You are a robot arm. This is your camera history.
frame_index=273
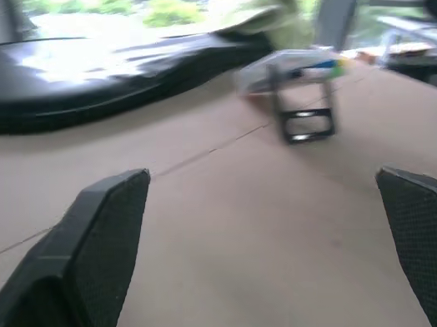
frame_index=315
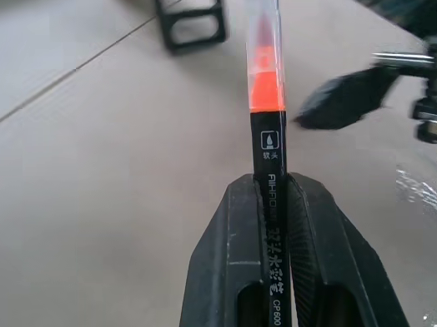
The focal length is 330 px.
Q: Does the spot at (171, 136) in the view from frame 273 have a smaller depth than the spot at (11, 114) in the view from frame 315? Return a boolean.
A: false
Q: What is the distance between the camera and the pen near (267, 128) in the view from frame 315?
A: 92 millimetres
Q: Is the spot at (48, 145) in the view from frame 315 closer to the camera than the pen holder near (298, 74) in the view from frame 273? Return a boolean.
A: true
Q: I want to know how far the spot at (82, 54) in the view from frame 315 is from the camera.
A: 261 millimetres
